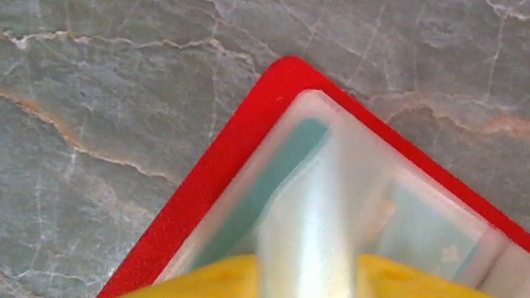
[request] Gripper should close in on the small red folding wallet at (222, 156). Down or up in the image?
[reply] Up
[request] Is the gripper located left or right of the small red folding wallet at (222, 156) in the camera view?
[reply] Right
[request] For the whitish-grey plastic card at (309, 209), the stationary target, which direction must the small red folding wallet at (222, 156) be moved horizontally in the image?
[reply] Right
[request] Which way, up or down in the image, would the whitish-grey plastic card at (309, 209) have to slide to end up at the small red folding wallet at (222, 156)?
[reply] Up
